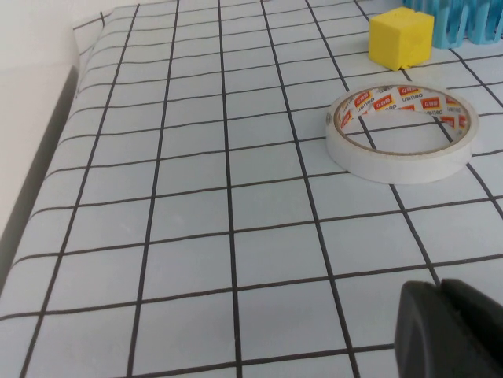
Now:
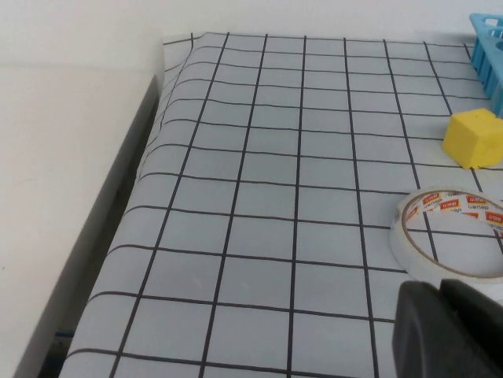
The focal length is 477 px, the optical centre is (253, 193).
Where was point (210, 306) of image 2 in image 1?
[142, 247]
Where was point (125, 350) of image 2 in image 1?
[48, 309]
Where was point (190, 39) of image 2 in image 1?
[100, 18]
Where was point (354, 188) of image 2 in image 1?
[284, 110]
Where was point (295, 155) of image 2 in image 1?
[220, 94]
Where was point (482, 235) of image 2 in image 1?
[421, 123]
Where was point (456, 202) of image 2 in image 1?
[389, 98]
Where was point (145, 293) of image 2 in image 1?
[67, 250]
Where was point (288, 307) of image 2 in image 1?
[227, 230]
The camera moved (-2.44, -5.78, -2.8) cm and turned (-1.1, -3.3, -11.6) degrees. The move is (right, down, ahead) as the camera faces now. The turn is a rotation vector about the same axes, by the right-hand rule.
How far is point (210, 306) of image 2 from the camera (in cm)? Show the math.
Match in image 1: (142, 247)
Lens distortion: small
Corrected for the turn = (142, 247) rotated by (1.1, 3.3, 11.6) degrees = (163, 217)
Disparity in y = 217 − 306 = -89 px
Pixels from centre = 217 − 193 = 24 px
Depth = (focal length × move down − pixels from centre × move ahead) ÷ disparity = (477 × (-5.78) − 24 × (-2.8)) ÷ (-89) = (-2757.06 − (-67.2)) ÷ (-89) = -2689.86 ÷ (-89) = 30.2 cm
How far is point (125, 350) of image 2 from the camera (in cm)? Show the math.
Match in image 1: (48, 309)
Lens distortion: small
Corrected for the turn = (48, 309) rotated by (1.1, 3.3, 11.6) degrees = (63, 257)
Disparity in y = 257 − 350 = -93 px
Pixels from centre = 257 − 193 = 64 px
Depth = (focal length × move down − pixels from centre × move ahead) ÷ disparity = (477 × (-5.78) − 64 × (-2.8)) ÷ (-93) = (-2757.06 − (-179.2)) ÷ (-93) = -2577.86 ÷ (-93) = 27.7 cm
